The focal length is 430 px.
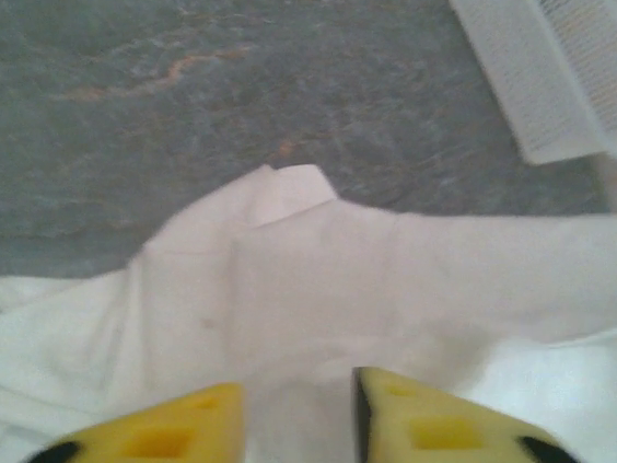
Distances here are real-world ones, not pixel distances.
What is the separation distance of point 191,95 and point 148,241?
13.3 centimetres

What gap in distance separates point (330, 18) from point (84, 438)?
493 mm

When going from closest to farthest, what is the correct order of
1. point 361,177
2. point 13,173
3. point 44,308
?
point 44,308 → point 13,173 → point 361,177

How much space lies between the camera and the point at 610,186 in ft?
2.367

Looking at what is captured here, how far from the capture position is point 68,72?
306 millimetres

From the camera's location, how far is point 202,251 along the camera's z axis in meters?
0.270

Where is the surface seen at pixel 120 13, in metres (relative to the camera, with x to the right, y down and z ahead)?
(-0.153, -0.178, 0.343)

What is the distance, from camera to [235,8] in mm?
408

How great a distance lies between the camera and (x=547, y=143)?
1.774 ft

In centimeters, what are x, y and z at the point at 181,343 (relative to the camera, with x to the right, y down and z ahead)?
(-7.6, 6.7, 25.3)

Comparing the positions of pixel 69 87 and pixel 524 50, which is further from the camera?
pixel 524 50

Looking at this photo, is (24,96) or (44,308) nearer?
(44,308)

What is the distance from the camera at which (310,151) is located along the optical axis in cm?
39.9

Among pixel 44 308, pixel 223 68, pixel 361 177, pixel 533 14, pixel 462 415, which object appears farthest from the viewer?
pixel 533 14

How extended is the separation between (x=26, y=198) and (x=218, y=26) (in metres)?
0.229

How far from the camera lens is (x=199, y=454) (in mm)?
61

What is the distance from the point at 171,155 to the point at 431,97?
337mm

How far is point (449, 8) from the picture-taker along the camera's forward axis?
2.003ft

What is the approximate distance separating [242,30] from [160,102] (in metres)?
0.124

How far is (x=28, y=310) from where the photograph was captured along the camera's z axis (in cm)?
24.2

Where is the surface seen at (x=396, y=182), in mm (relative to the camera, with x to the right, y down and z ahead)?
(90, -51, 446)

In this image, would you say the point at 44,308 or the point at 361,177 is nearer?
the point at 44,308

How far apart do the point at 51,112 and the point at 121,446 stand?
11.65 inches
